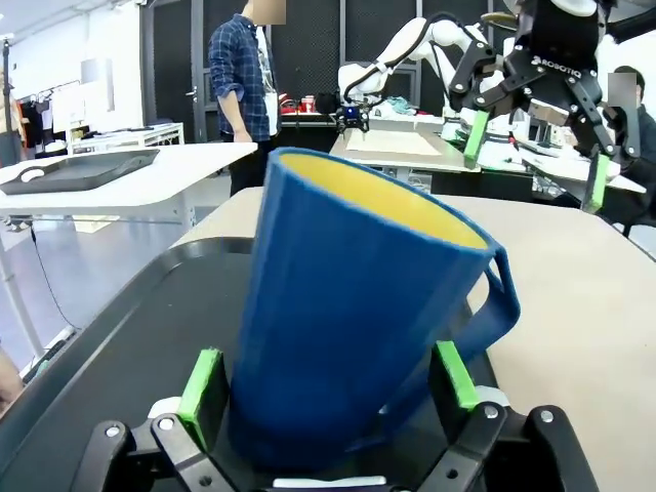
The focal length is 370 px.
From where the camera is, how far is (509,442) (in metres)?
0.088

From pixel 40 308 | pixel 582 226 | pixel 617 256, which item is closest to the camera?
pixel 617 256

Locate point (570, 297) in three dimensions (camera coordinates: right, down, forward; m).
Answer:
(0.220, 0.041, 0.285)

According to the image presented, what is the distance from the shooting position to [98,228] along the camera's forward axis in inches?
110.51

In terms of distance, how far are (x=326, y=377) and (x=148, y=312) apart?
0.205 m

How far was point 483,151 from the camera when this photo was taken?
1459 mm

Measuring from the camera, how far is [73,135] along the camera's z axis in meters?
3.166

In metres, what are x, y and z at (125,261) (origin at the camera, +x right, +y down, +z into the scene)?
(-1.358, 0.064, 2.247)

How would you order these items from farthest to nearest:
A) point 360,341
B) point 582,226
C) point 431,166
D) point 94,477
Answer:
point 431,166, point 582,226, point 360,341, point 94,477

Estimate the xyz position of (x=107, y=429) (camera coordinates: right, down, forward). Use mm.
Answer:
(-62, 50, 83)

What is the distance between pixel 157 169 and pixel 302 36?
3829mm

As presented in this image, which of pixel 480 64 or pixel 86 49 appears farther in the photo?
pixel 86 49

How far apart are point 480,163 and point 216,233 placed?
51.01 inches

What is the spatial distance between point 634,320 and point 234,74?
5.695 feet

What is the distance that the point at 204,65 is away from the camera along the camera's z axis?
419.6cm

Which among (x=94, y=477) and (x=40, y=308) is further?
(x=40, y=308)

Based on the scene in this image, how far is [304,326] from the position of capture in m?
0.101

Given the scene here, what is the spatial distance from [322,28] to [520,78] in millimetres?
4320

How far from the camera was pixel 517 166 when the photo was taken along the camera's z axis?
1.407 meters

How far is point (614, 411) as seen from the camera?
16.3cm

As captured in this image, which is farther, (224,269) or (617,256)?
(617,256)

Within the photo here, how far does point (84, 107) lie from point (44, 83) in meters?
2.285

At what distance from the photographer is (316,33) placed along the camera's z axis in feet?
12.431
